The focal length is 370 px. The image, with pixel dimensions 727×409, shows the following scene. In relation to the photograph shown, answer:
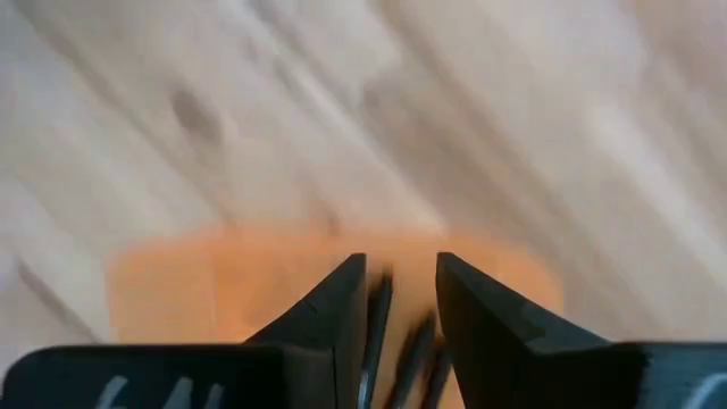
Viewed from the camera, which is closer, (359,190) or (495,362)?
(495,362)

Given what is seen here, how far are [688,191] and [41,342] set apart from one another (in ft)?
1.325

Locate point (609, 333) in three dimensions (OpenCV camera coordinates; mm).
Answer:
(133, 71, 201)

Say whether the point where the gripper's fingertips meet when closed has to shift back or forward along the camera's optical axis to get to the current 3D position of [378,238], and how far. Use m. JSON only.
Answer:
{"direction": "forward", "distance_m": 0.098}

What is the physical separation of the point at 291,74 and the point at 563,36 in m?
0.140

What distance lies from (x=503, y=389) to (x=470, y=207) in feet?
0.461

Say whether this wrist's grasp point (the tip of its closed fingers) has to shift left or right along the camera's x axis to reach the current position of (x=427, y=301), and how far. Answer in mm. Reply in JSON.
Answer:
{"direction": "right", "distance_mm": 23}

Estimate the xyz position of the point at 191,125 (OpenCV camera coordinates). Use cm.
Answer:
(-10.2, -4.6, 20.9)

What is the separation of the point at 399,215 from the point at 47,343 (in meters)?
0.256

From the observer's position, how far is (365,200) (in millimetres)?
204

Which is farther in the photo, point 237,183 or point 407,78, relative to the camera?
point 237,183

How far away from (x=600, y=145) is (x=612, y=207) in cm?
3.3

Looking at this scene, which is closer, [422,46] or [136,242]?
[422,46]

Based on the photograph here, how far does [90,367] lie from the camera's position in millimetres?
34

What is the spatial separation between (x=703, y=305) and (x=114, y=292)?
344mm

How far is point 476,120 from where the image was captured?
0.191 metres

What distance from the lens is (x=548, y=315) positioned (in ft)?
0.226

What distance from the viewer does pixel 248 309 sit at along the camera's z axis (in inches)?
8.84

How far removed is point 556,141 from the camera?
0.615ft

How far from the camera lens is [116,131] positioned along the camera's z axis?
0.706 feet

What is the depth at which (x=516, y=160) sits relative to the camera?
0.191m

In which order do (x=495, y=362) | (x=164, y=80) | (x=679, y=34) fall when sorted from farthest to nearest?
1. (x=164, y=80)
2. (x=679, y=34)
3. (x=495, y=362)

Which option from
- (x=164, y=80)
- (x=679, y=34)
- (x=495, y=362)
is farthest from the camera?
(x=164, y=80)

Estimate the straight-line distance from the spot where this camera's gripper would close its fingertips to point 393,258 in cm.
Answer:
10.0

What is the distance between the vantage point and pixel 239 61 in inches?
7.86

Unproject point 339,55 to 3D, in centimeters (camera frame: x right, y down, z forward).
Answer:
(-1.6, -7.9, 19.3)

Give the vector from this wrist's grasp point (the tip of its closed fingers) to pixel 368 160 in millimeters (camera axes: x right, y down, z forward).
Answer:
(-11, -43, 91)
